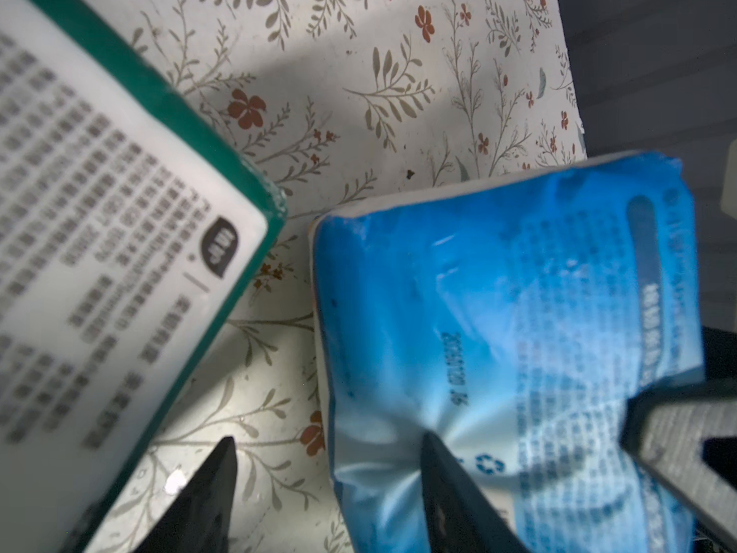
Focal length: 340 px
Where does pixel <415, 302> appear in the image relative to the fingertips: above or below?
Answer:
above
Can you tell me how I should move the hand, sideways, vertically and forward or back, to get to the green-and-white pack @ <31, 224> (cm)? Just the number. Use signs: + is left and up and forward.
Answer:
[4.1, 7.2, -1.9]
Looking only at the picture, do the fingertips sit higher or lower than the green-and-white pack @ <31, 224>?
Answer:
lower
